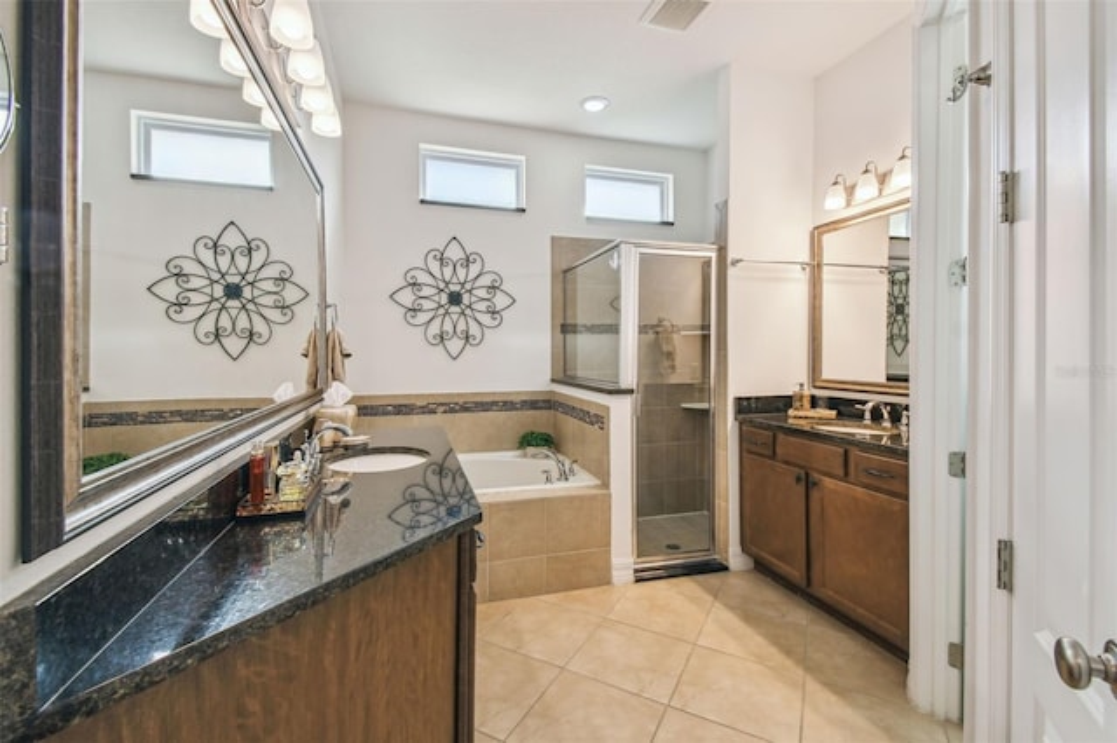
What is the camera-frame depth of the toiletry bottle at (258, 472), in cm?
115.7
